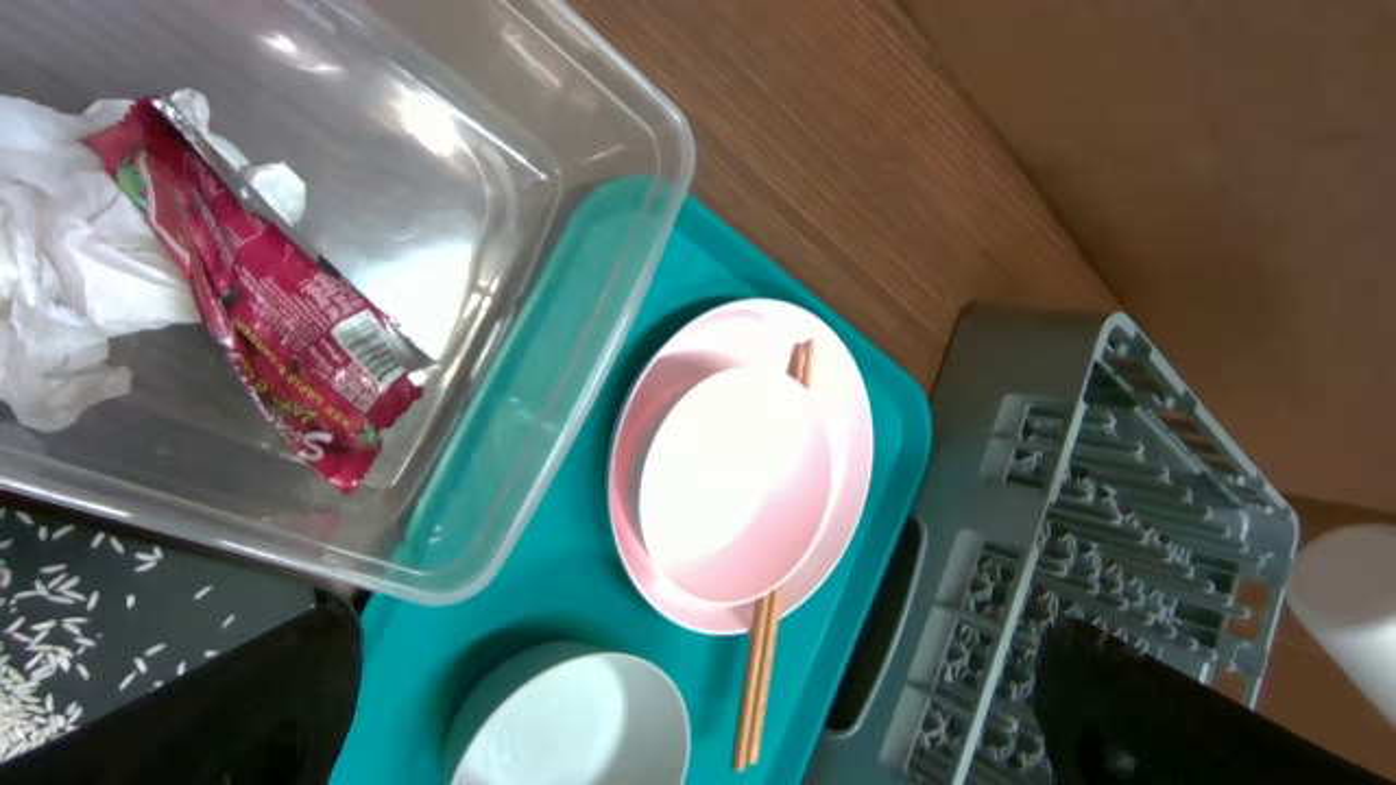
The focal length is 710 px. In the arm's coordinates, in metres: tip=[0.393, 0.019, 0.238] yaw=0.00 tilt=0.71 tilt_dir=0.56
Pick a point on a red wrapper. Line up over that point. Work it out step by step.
Red wrapper: at (317, 347)
Where the gripper would land: (365, 431)
Gap right in the picture ≈ -0.014 m
Gap up in the picture ≈ 0.032 m
Picture right, in the arm's axes = (cos(yaw), sin(yaw)) = (cos(0.00), sin(0.00)) = (1.000, 0.000)
Picture up, in the arm's axes = (-sin(yaw), cos(yaw)) = (0.000, 1.000)
Move = gap right * picture right + gap up * picture up = -0.014 * (1.000, 0.000) + 0.032 * (0.000, 1.000) = (-0.014, 0.032) m
Target = tip + move = (0.393, 0.019) + (-0.014, 0.032) = (0.379, 0.051) m
Length of the move = sqrt((-0.014)^2 + 0.032^2) = 0.035 m
Lined up already (within 0.02 m)? 0.035 >= 0.02, so no
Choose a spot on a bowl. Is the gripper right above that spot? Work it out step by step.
Bowl: at (738, 469)
Where the gripper would land: (365, 431)
Gap right in the picture ≈ 0.197 m
Gap up in the picture ≈ -0.040 m
Picture right, in the arm's axes = (cos(yaw), sin(yaw)) = (cos(0.00), sin(0.00)) = (1.000, 0.000)
Picture up, in the arm's axes = (-sin(yaw), cos(yaw)) = (0.000, 1.000)
Move = gap right * picture right + gap up * picture up = 0.197 * (1.000, 0.000) + (-0.040) * (0.000, 1.000) = (0.197, -0.040) m
Target = tip + move = (0.393, 0.019) + (0.197, -0.040) = (0.590, -0.021) m
Length of the move = sqrt(0.197^2 + (-0.040)^2) = 0.201 m
Lined up (within 0.02 m)? 0.201 >= 0.02, so no
